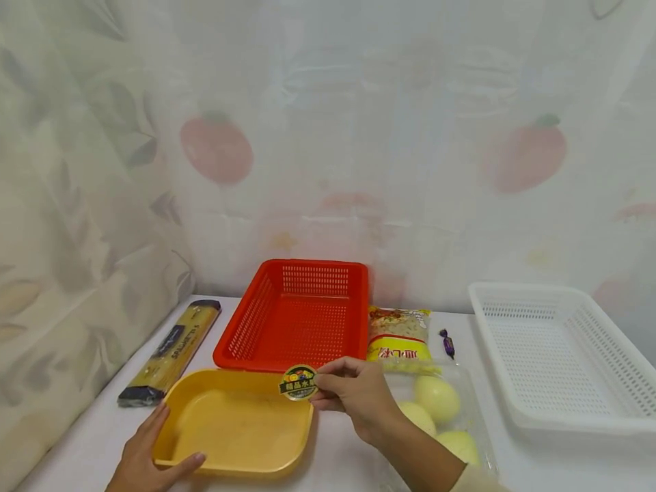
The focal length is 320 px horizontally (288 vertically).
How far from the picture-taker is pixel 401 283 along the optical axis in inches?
32.39

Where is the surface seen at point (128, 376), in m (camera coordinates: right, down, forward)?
(-0.398, 0.290, 0.678)

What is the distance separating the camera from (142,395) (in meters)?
0.610

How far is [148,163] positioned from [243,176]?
178 millimetres

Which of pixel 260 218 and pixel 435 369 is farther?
pixel 260 218

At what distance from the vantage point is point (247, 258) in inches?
33.99

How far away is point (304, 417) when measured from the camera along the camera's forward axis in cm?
58.0

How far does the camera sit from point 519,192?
624 mm

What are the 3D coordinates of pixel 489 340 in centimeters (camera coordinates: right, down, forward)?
(31.4, 20.4, 59.8)

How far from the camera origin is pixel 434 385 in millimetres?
554

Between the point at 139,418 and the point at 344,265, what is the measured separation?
0.528 metres

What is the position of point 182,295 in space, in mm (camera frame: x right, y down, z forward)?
(-377, 143, 873)

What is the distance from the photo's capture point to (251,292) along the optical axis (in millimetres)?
735

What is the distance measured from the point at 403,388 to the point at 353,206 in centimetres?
43.6

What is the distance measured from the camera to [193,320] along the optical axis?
2.545ft

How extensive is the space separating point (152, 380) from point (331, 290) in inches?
17.19

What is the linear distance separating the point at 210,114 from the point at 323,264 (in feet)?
1.450

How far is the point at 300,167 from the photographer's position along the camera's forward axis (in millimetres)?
701

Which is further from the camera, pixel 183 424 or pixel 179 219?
pixel 179 219

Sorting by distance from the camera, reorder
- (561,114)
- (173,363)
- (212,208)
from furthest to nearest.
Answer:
(212,208), (173,363), (561,114)

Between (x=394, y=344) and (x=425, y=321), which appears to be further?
(x=425, y=321)

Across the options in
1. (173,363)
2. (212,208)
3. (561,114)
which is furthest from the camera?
(212,208)

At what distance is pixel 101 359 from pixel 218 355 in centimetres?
25.0
